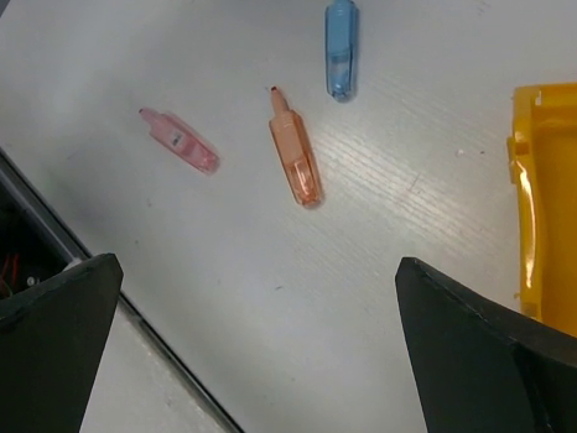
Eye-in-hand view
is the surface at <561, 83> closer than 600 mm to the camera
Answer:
yep
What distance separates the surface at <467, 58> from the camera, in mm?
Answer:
about 367 mm
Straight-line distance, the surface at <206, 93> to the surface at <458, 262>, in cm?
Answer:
about 27.8 cm
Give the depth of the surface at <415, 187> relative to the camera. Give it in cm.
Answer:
about 36.9 cm
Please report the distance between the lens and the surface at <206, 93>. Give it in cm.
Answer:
about 46.6 cm
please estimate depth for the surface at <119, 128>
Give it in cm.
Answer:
about 50.7 cm
